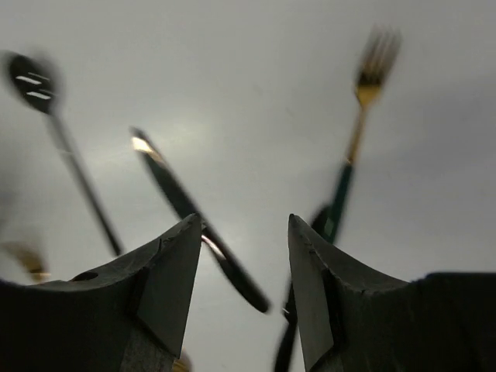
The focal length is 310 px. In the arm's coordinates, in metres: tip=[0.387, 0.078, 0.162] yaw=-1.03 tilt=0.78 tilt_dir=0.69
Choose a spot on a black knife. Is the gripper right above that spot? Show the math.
Black knife: at (177, 194)
Spot straight below the gripper: (271, 189)
Error right in the image ≈ -0.090 m
Error up in the image ≈ -0.006 m
Image right, in the arm's axes = (cos(yaw), sin(yaw)) = (cos(-1.03), sin(-1.03)) = (0.515, -0.857)
Image up, in the arm's axes = (-sin(yaw), cos(yaw)) = (0.857, 0.515)
Move = error right × image right + error up × image up = -0.090 × (0.515, -0.857) + (-0.006) × (0.857, 0.515) = (-0.051, 0.074) m
Target = tip + move = (0.387, 0.078) + (-0.051, 0.074) = (0.336, 0.152) m
Distance to move = √((-0.051)² + 0.074²) = 0.090 m
Lined up (within 0.02 m)? 0.090 ≥ 0.02, so no
